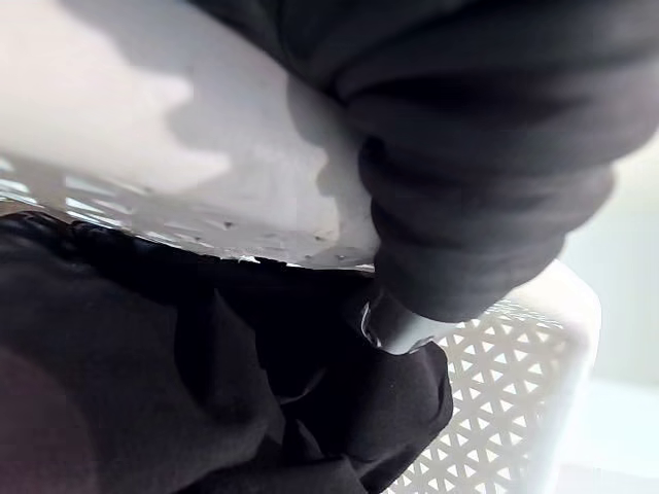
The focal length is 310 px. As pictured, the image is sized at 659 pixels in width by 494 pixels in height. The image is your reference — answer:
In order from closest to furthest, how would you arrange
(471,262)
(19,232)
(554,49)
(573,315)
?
(554,49), (471,262), (19,232), (573,315)

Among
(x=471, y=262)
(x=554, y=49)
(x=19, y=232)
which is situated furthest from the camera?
(x=19, y=232)

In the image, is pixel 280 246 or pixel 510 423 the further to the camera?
pixel 510 423

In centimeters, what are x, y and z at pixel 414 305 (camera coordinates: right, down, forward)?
(1.9, 1.2, 7.7)

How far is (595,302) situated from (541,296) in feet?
0.153

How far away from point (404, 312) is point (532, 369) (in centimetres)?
12.1

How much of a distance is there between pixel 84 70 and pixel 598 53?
69 millimetres

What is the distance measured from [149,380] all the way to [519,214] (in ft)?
0.298

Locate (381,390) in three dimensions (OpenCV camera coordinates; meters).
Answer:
(0.015, 0.045, 0.105)

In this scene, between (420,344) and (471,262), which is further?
(420,344)

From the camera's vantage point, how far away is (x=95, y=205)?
0.223 feet

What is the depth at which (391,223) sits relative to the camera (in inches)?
2.56

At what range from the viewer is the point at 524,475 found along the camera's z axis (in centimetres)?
15.1

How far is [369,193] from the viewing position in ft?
0.223

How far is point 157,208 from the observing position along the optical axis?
0.210 ft

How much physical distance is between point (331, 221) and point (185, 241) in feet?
0.147

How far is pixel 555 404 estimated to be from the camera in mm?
149

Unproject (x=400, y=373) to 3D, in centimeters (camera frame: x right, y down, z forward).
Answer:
(2.1, 4.0, 10.6)

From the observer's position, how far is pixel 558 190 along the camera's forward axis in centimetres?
5.2

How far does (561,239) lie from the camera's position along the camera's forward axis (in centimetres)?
6.3

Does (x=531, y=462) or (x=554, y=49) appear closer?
(x=554, y=49)

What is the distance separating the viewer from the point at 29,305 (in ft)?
0.239
